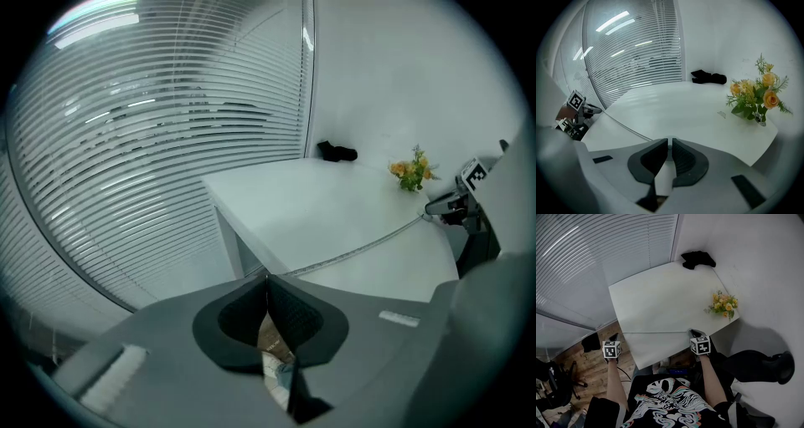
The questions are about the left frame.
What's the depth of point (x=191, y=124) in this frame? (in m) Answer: 0.260
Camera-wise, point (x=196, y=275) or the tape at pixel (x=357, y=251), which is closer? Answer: tape at pixel (x=357, y=251)
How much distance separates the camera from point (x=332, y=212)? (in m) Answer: 0.210
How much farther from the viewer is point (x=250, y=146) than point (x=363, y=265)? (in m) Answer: 0.281
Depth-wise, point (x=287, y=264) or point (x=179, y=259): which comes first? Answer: point (x=287, y=264)
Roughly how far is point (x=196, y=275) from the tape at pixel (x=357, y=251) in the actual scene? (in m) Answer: 0.590
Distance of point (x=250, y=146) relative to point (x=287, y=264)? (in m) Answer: 0.406
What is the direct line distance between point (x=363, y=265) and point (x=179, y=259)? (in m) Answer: 0.532
